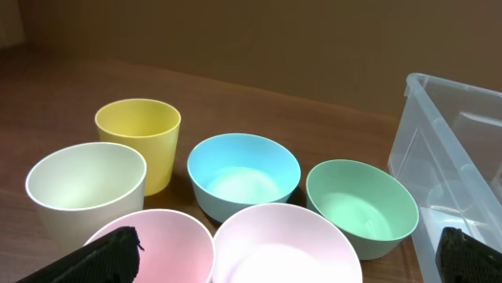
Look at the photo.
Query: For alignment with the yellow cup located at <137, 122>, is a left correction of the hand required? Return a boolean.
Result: True
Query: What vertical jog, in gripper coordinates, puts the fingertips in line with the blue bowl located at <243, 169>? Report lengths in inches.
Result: You'd move 5.5 inches down.
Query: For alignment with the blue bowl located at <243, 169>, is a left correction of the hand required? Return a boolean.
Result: True
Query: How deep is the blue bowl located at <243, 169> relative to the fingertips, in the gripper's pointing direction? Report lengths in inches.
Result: 10.1 inches.
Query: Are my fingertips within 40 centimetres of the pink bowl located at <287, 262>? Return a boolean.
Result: True
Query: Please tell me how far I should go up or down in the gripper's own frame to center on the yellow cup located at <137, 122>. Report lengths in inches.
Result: Move the gripper 2.6 inches down.
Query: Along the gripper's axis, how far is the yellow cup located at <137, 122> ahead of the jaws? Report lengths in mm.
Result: Looks like 234 millimetres.
